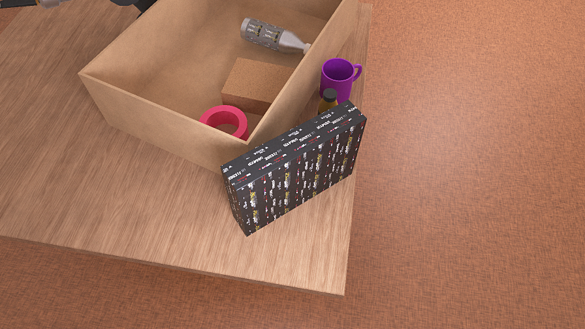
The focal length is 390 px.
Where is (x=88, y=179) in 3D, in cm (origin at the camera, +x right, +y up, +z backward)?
(-45.1, -3.4, -87.0)

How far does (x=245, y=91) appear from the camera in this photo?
93.8 centimetres

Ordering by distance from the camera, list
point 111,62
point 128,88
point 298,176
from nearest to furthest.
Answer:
point 298,176
point 111,62
point 128,88

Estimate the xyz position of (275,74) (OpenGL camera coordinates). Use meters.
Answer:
(-0.043, 0.221, -0.969)

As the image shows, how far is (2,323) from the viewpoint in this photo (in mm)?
1271

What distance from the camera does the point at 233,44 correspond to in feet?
3.633

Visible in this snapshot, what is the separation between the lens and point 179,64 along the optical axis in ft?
3.477

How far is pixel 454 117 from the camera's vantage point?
1762 mm

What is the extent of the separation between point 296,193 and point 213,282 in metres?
0.721

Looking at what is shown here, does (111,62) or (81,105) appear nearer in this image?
(111,62)

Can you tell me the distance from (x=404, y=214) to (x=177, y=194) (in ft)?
3.103

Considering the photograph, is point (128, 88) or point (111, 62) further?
point (128, 88)

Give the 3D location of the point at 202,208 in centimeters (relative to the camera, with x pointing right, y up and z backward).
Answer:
(-19.1, -9.4, -83.7)

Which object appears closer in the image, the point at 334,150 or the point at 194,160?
the point at 334,150

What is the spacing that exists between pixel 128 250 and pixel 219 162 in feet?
0.823

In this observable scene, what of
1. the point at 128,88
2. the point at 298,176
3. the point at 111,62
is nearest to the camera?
the point at 298,176

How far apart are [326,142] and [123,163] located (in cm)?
48.7

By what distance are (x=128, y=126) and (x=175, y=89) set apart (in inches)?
6.63

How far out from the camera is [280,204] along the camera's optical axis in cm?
78.1

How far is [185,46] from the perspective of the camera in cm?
109.8

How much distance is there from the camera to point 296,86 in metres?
0.860

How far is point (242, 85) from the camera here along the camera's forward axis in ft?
3.110

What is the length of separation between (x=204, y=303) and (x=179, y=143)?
2.274 feet
